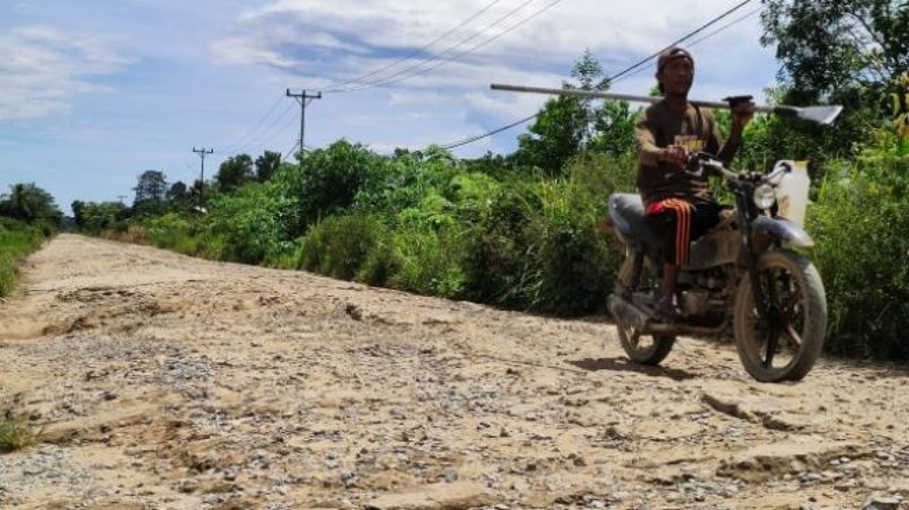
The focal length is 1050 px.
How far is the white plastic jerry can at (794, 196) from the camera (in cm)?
595.7
